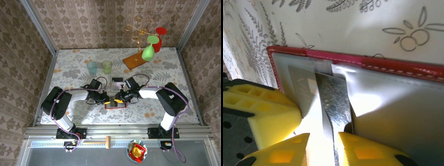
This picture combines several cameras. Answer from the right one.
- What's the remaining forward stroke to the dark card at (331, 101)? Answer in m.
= 0.007
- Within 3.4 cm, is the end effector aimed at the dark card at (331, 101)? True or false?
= True
